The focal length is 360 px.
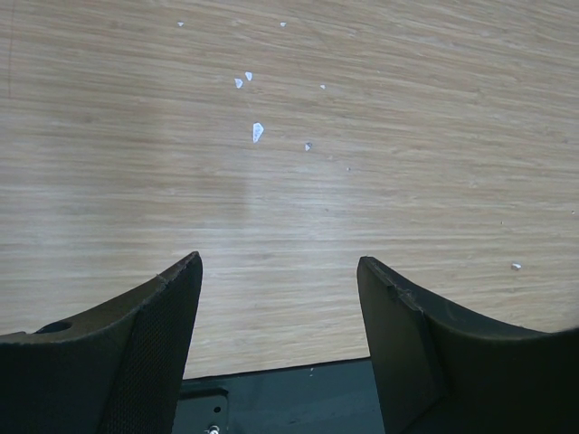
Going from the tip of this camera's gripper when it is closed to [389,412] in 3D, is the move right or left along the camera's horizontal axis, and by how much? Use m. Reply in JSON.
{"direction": "right", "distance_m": 0.033}

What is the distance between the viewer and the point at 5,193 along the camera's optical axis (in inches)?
9.89

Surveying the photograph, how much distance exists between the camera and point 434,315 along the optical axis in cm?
8.3

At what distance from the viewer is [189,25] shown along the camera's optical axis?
26.9 cm

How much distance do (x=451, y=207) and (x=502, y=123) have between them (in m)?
0.106

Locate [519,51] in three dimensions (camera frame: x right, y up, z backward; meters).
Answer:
(0.240, 0.175, -0.367)

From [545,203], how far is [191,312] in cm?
44.7

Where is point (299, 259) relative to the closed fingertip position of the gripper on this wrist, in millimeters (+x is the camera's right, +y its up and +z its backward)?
(12, -19, -182)

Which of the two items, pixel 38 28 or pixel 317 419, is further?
pixel 317 419

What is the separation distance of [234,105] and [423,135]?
0.187 metres

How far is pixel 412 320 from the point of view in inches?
3.46

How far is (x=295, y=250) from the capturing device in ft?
1.077

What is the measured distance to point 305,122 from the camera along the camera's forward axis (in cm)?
31.0

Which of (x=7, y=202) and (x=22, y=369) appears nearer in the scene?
(x=22, y=369)

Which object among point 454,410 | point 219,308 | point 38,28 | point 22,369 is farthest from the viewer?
point 219,308

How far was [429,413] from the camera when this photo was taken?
0.079m

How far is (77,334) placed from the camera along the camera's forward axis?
0.223ft

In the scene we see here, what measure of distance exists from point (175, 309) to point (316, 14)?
0.916ft

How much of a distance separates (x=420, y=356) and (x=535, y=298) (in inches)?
17.97

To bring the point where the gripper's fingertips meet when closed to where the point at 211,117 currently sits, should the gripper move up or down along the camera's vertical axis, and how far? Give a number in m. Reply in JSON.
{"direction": "up", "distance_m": 0.100}

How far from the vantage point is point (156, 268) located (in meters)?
0.293

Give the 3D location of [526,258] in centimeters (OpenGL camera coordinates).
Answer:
(28.5, -4.7, -42.3)

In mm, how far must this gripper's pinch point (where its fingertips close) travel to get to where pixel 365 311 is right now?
39

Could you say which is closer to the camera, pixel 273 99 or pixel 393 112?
pixel 273 99

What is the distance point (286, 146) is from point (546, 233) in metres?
0.345

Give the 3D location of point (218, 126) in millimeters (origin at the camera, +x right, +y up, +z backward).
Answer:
(-58, 76, -288)

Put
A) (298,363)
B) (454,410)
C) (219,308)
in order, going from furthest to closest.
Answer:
(298,363) → (219,308) → (454,410)
